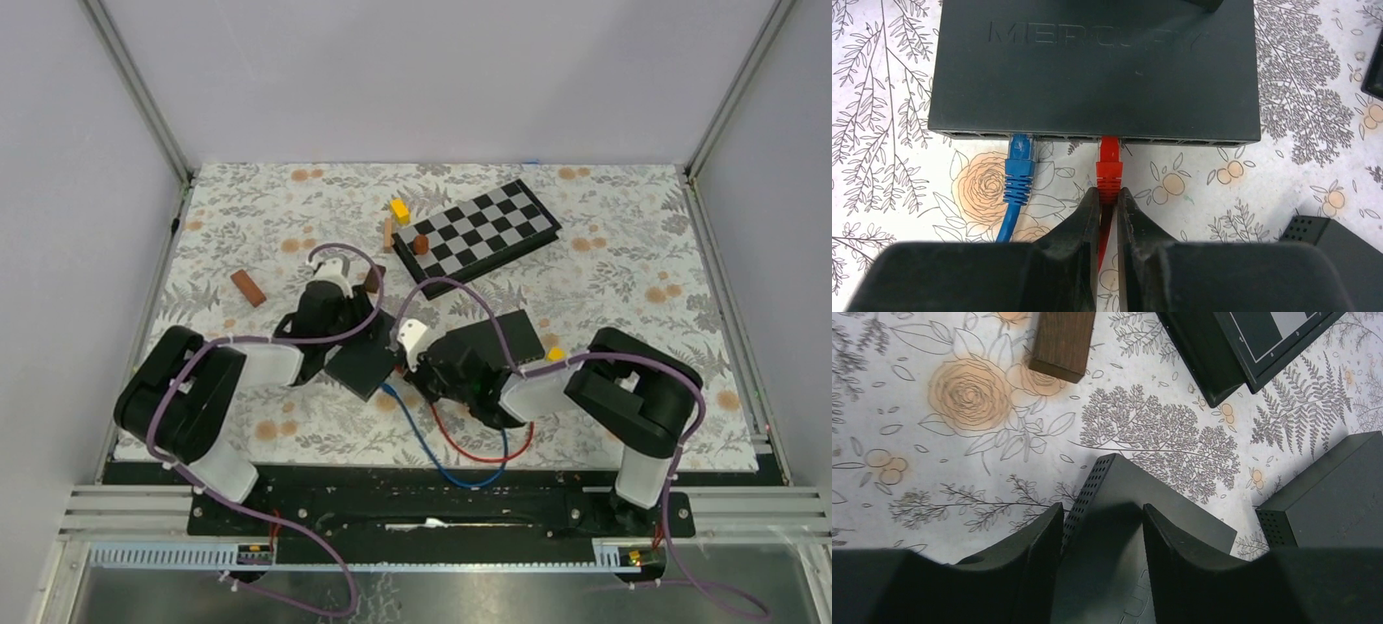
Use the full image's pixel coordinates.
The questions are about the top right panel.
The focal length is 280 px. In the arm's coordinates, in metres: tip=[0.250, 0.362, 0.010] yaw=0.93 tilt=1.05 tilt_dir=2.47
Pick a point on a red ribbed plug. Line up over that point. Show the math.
Red ribbed plug: at (1109, 159)
Going straight down, the gripper lands at: (1108, 193)
Gap right in the picture ≈ 0.000 m
Gap up in the picture ≈ 0.015 m
Picture right, in the arm's axes = (cos(yaw), sin(yaw)) = (cos(0.93), sin(0.93)) = (0.598, 0.802)
Picture up, in the arm's axes = (-sin(yaw), cos(yaw)) = (-0.802, 0.598)
Move = gap right · picture right + gap up · picture up = 0.000 · (0.598, 0.802) + 0.015 · (-0.802, 0.598) = (-0.012, 0.009) m
Goal = tip + move = (0.250, 0.362) + (-0.012, 0.009) = (0.238, 0.371) m
Length of the move = √((-0.012)² + 0.009²) = 0.015 m
Lined up before the move (within 0.02 m)? 0.015 < 0.02, so yes
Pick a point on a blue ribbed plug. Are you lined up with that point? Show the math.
Blue ribbed plug: at (1019, 162)
Going straight down, the gripper lands at: (1108, 193)
Gap right in the picture ≈ -0.043 m
Gap up in the picture ≈ 0.014 m
Picture right, in the arm's axes = (cos(yaw), sin(yaw)) = (cos(0.93), sin(0.93)) = (0.598, 0.802)
Picture up, in the arm's axes = (-sin(yaw), cos(yaw)) = (-0.802, 0.598)
Move = gap right · picture right + gap up · picture up = -0.043 · (0.598, 0.802) + 0.014 · (-0.802, 0.598) = (-0.037, -0.026) m
Goal = tip + move = (0.250, 0.362) + (-0.037, -0.026) = (0.213, 0.336) m
Length of the move = √((-0.037)² + (-0.026)²) = 0.045 m
Lined up (within 0.02 m)? 0.045 ≥ 0.02, so no
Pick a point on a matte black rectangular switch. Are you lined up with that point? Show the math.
Matte black rectangular switch: at (1092, 72)
Going straight down, the gripper lands at: (1108, 193)
Gap right in the picture ≈ -0.008 m
Gap up in the picture ≈ 0.056 m
Picture right, in the arm's axes = (cos(yaw), sin(yaw)) = (cos(0.93), sin(0.93)) = (0.598, 0.802)
Picture up, in the arm's axes = (-sin(yaw), cos(yaw)) = (-0.802, 0.598)
Move = gap right · picture right + gap up · picture up = -0.008 · (0.598, 0.802) + 0.056 · (-0.802, 0.598) = (-0.050, 0.027) m
Goal = tip + move = (0.250, 0.362) + (-0.050, 0.027) = (0.200, 0.389) m
Length of the move = √((-0.050)² + 0.027²) = 0.057 m
Lined up (within 0.02 m)? 0.057 ≥ 0.02, so no
